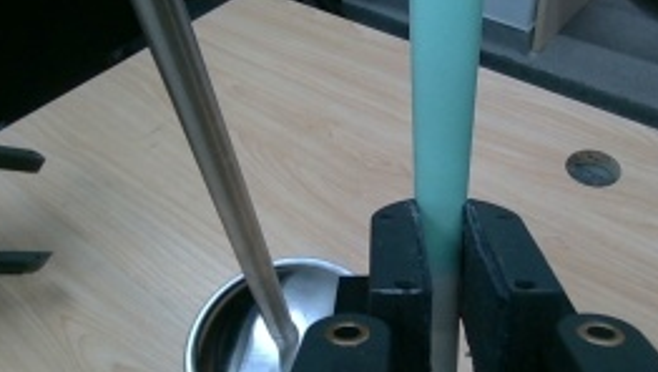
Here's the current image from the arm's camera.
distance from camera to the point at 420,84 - 8.4 centimeters.
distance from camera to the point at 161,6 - 21.7 centimeters.
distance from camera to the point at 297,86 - 63.0 centimeters.
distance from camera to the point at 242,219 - 30.3 centimeters.
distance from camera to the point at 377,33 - 69.1 centimeters.
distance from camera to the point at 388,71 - 63.0 centimeters.
